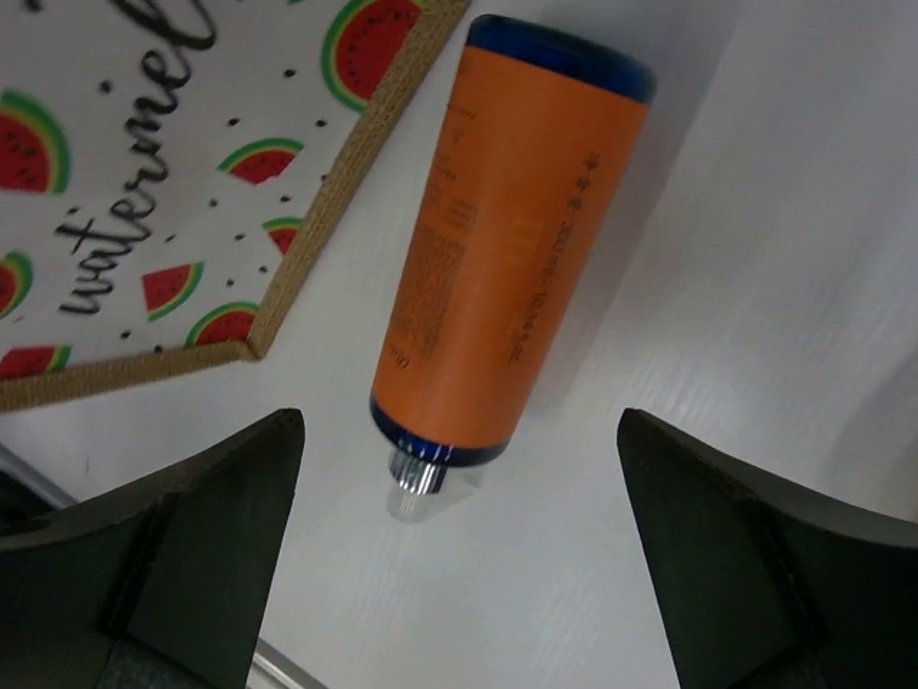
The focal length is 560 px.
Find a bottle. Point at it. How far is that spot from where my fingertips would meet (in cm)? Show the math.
Where the fingertips would meet: pixel (457, 424), depth ≈ 14.9 cm
Bottle: pixel (547, 111), depth ≈ 14.2 cm
Ahead = object depth − fingertip depth = 14.2 − 14.9 = -0.7 cm
Right of the fingertips ≈ 2.3 cm
Down from the fingertips ≈ -8.0 cm
Distance = √(ahead² + right² + down²) = √((-0.7)² + 2.3² + (-8.0)²) = 8.4 cm
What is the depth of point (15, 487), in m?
0.44
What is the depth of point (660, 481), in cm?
11.9
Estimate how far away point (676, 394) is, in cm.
20.2
